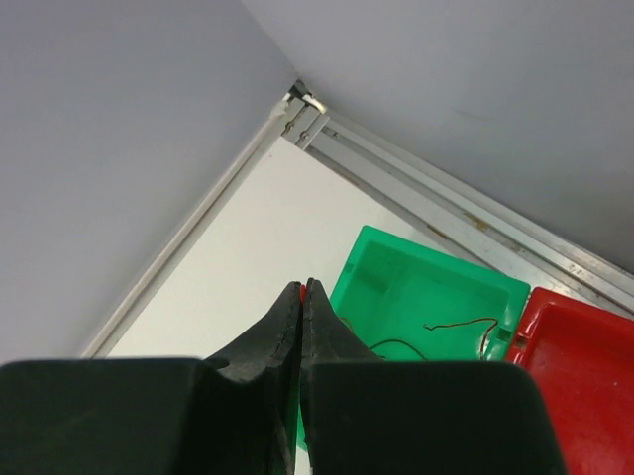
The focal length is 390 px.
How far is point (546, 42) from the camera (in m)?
0.18
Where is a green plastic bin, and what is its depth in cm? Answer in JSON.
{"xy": [417, 302], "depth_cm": 33.1}
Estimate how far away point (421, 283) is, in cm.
33.4
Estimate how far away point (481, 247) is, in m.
0.34
